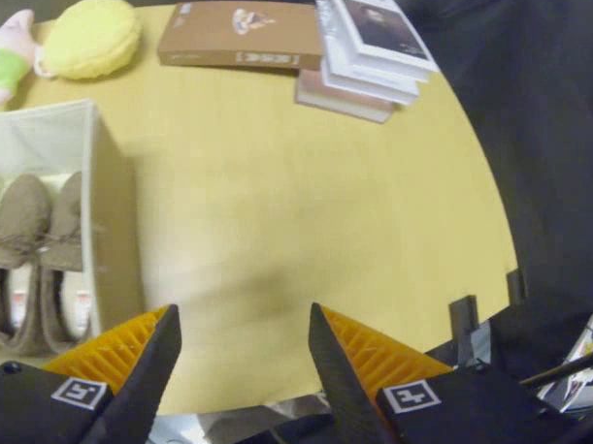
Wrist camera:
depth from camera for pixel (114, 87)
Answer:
39.4 centimeters
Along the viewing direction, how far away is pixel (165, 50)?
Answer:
39.0 centimeters
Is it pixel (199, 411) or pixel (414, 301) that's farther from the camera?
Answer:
pixel (414, 301)
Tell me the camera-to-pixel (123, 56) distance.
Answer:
36.3 centimeters
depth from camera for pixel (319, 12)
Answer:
48.2 centimeters
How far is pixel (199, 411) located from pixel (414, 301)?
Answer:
33.9 centimeters
